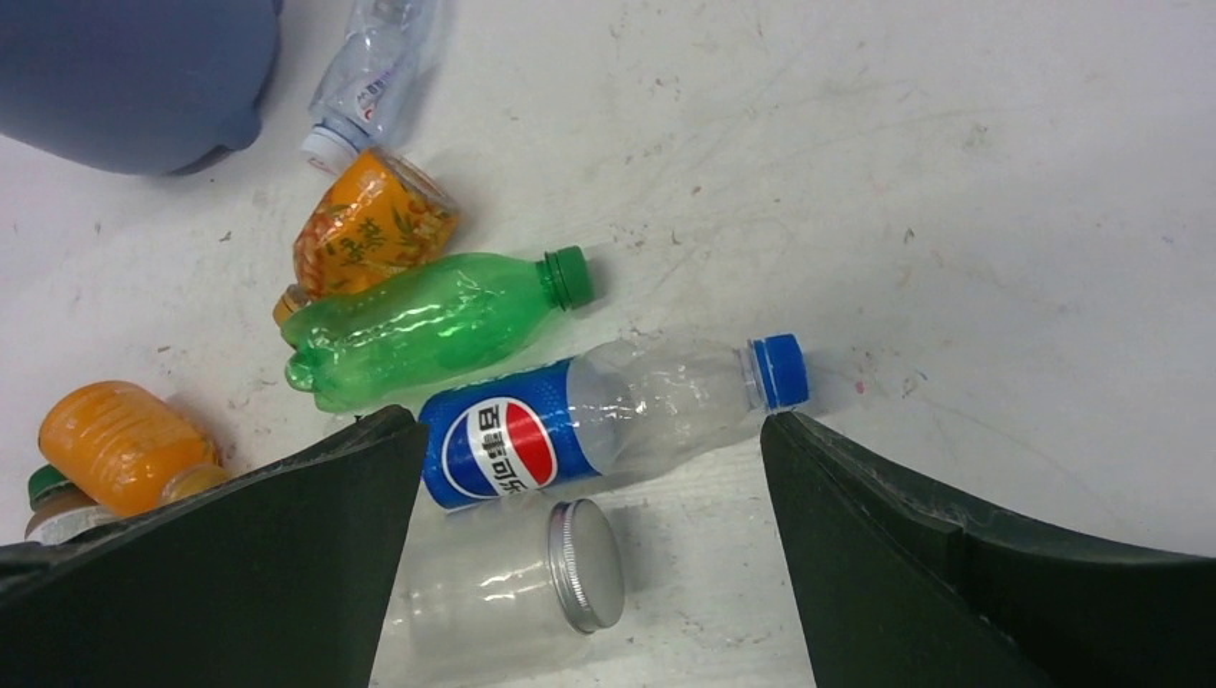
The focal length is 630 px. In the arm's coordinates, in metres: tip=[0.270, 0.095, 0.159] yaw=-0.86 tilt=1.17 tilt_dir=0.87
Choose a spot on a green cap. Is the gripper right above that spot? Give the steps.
Green cap: pixel (568, 264)
Going straight down, the gripper lands at: (713, 467)
Offset right in the picture ≈ -0.062 m
Offset up in the picture ≈ 0.100 m
Picture right, in the arm's axes = (cos(yaw), sin(yaw)) = (cos(-0.86), sin(-0.86)) = (0.652, -0.758)
Picture up, in the arm's axes = (-sin(yaw), cos(yaw)) = (0.758, 0.652)
Move = offset right · picture right + offset up · picture up = -0.062 · (0.652, -0.758) + 0.100 · (0.758, 0.652) = (0.035, 0.112) m
New position = tip + move = (0.270, 0.095) + (0.035, 0.112) = (0.305, 0.207) m
Length of the move = √(0.035² + 0.112²) = 0.117 m
Lined up (within 0.02 m)? 0.117 ≥ 0.02, so no
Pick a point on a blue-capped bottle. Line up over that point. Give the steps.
Blue-capped bottle: pixel (631, 407)
Going straight down, the gripper lands at: (713, 467)
Offset right in the picture ≈ -0.024 m
Offset up in the picture ≈ 0.022 m
Picture right, in the arm's axes = (cos(yaw), sin(yaw)) = (cos(-0.86), sin(-0.86)) = (0.652, -0.758)
Picture up, in the arm's axes = (-sin(yaw), cos(yaw)) = (0.758, 0.652)
Move = offset right · picture right + offset up · picture up = -0.024 · (0.652, -0.758) + 0.022 · (0.758, 0.652) = (0.001, 0.033) m
New position = tip + move = (0.270, 0.095) + (0.001, 0.033) = (0.271, 0.128) m
Length of the move = √(0.001² + 0.033²) = 0.033 m
Already lined up (within 0.02 m)? 0.033 ≥ 0.02, so no
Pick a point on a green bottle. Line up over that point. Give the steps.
Green bottle: pixel (453, 314)
Going straight down, the gripper lands at: (713, 467)
Offset right in the picture ≈ -0.114 m
Offset up in the picture ≈ 0.073 m
Picture right, in the arm's axes = (cos(yaw), sin(yaw)) = (cos(-0.86), sin(-0.86)) = (0.652, -0.758)
Picture up, in the arm's axes = (-sin(yaw), cos(yaw)) = (0.758, 0.652)
Move = offset right · picture right + offset up · picture up = -0.114 · (0.652, -0.758) + 0.073 · (0.758, 0.652) = (-0.019, 0.134) m
New position = tip + move = (0.270, 0.095) + (-0.019, 0.134) = (0.251, 0.229) m
Length of the move = √((-0.019)² + 0.134²) = 0.135 m
Already lined up (within 0.02 m)? 0.135 ≥ 0.02, so no
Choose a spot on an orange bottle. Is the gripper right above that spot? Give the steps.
Orange bottle: pixel (128, 450)
Going straight down, the gripper lands at: (713, 467)
Offset right in the picture ≈ -0.325 m
Offset up in the picture ≈ 0.013 m
Picture right, in the arm's axes = (cos(yaw), sin(yaw)) = (cos(-0.86), sin(-0.86)) = (0.652, -0.758)
Picture up, in the arm's axes = (-sin(yaw), cos(yaw)) = (0.758, 0.652)
Move = offset right · picture right + offset up · picture up = -0.325 · (0.652, -0.758) + 0.013 · (0.758, 0.652) = (-0.202, 0.255) m
New position = tip + move = (0.270, 0.095) + (-0.202, 0.255) = (0.068, 0.350) m
Length of the move = √((-0.202)² + 0.255²) = 0.325 m
Lined up (within 0.02 m)? 0.325 ≥ 0.02, so no
